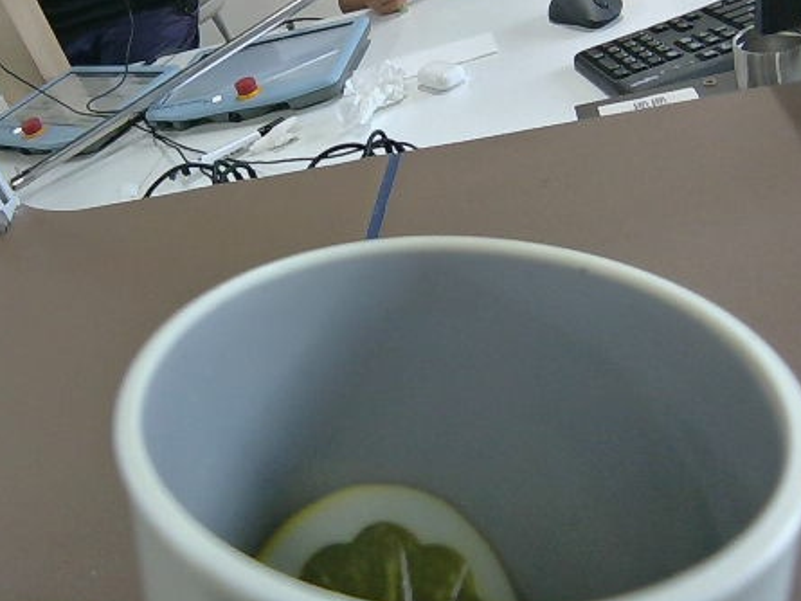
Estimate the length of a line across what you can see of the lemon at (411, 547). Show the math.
Physical size: about 3.3 cm
Opposite edges: (287, 521), (501, 567)
Apparent size = sqrt((501 - 287)^2 + (567 - 521)^2) = 219 px
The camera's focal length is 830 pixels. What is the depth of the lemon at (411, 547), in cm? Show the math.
Depth = focal length * physical size / apparent size = 830 * 3.3 / 219 = 12.5 cm
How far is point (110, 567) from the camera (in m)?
0.416
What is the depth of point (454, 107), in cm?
96.5
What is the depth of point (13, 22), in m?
1.395
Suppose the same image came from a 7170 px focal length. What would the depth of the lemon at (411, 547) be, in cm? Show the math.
Depth = focal length * physical size / apparent size = 7170 * 3.3 / 219 = 108.0 cm
